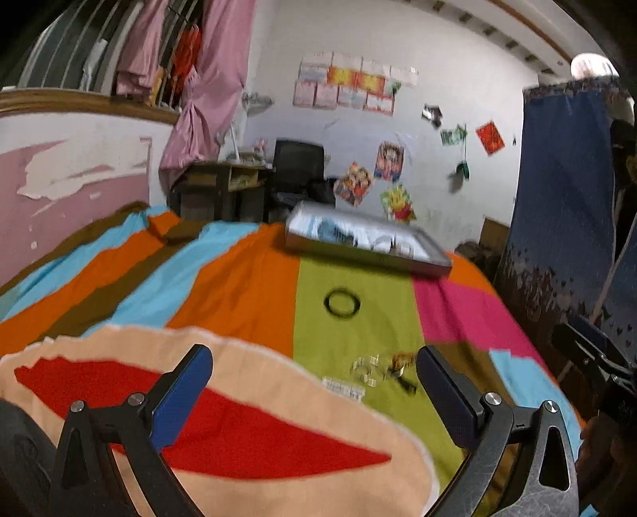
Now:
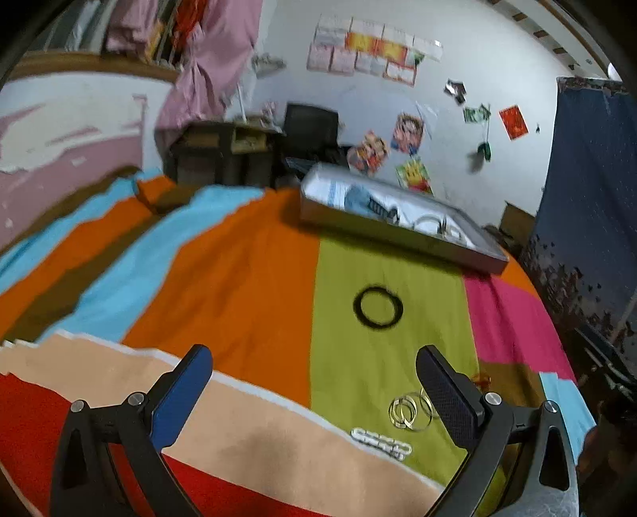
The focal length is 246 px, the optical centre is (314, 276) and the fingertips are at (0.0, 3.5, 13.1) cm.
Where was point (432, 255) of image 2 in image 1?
[385, 266]
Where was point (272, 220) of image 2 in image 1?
[266, 247]
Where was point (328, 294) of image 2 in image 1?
[306, 296]
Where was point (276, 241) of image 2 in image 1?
[269, 261]
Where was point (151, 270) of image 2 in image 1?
[177, 285]
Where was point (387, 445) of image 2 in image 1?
[347, 386]
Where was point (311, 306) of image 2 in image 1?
[294, 303]
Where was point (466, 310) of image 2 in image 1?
[414, 304]
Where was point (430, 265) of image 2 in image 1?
[384, 273]
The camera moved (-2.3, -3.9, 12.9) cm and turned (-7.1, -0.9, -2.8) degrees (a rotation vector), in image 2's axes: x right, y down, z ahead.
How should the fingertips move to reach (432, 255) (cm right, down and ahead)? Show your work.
In image 1: (385, 266)
Lens distortion: too large to triangulate
Estimated depth ≈ 31.9 cm
Right of the camera ≈ 16.7 cm
Down from the camera ≈ -3.0 cm
From the fingertips = (right, down, depth) - fingertips = (16.7, -3.0, 31.9) - (0.0, 3.5, 13.1) = (16.7, -6.5, 18.8) cm
If I closed now, would that point be between the fingertips? no
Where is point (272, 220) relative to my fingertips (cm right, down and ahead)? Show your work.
In image 1: (266, 247)
Lens distortion: small
Without the rotation = (266, 247) rotated by (7.1, 0.9, 2.8) degrees = (271, 213)
Disparity in y = 213 - 220 = -7 px, too small to triangulate
Estimated depth ≈ 32.6 cm
Right of the camera ≈ -5.8 cm
Down from the camera ≈ -7.7 cm
From the fingertips = (right, down, depth) - fingertips = (-5.8, -7.7, 32.6) - (0.0, 3.5, 13.1) = (-5.8, -11.2, 19.5) cm
If I closed now, would that point be between the fingertips? no
